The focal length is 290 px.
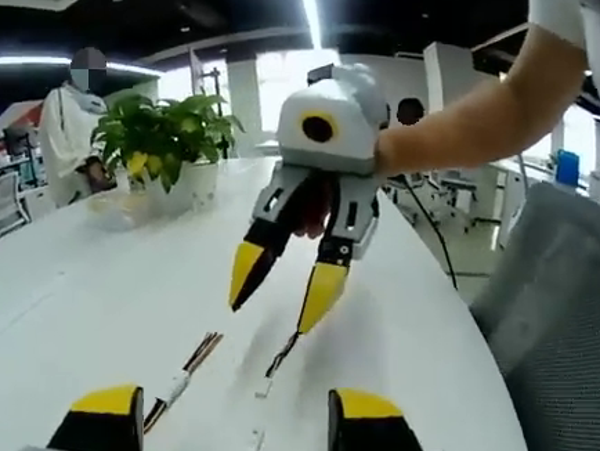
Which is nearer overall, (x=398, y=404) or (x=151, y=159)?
(x=398, y=404)

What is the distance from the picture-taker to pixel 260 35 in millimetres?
4505

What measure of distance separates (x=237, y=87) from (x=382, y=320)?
19.218 feet

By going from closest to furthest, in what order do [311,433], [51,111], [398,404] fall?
1. [311,433]
2. [398,404]
3. [51,111]

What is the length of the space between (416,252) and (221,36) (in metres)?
5.682

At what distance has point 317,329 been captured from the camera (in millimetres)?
271

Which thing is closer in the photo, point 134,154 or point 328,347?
point 328,347

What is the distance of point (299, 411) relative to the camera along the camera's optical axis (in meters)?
0.179

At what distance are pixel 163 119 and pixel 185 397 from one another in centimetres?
58.3

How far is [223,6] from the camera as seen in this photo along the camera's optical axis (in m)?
3.383

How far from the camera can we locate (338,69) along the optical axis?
21.3 centimetres

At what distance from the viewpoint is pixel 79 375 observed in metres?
0.180

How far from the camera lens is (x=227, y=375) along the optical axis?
0.210 m

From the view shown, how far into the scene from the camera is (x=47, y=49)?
2.403m

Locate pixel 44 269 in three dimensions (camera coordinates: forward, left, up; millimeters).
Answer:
(379, 462, -70)

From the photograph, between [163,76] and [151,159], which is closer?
[151,159]

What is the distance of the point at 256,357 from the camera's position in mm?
233

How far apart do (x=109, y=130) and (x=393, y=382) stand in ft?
2.369

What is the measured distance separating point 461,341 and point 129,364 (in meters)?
0.321

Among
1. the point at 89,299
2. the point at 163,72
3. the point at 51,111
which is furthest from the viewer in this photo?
the point at 163,72

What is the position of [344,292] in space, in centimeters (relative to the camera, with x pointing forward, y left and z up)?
(33.8, -5.5, -7.8)

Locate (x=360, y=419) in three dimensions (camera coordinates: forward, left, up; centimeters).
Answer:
(8.4, -2.5, -6.6)

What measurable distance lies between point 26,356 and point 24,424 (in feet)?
0.339
